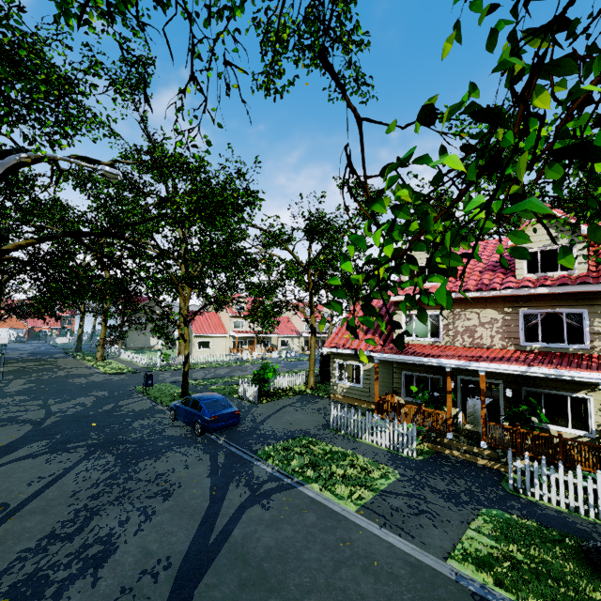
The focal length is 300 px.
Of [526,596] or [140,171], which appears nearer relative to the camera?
[526,596]

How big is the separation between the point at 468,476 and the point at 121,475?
1096cm

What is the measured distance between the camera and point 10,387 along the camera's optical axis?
2103cm

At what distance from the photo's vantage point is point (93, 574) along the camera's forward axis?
565cm

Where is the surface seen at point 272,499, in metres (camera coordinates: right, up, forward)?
(-0.77, -5.49, 8.31)

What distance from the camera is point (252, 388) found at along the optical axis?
60.6ft

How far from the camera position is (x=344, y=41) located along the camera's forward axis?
7.98 meters

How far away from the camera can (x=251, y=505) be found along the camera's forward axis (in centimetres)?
798

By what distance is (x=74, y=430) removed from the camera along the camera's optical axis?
13070 millimetres

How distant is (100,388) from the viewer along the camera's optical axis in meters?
21.6

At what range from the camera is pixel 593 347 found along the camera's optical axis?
34.3 feet

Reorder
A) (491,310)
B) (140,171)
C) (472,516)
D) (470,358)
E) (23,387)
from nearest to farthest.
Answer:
1. (472,516)
2. (470,358)
3. (491,310)
4. (23,387)
5. (140,171)

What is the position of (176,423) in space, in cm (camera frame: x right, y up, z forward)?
(-602, -593, 1454)

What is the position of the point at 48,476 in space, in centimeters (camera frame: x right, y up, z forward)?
(-768, -536, 915)

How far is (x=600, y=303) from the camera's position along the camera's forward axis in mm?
10406

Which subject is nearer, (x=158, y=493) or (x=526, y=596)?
(x=526, y=596)

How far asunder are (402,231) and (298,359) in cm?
4436

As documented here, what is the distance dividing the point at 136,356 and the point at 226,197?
33.1 m

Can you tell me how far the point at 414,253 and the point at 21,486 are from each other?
17.3 m

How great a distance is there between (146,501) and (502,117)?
10.4m

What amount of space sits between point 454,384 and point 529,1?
1436 centimetres

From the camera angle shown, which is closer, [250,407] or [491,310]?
[491,310]

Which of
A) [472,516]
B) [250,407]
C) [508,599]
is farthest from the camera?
[250,407]
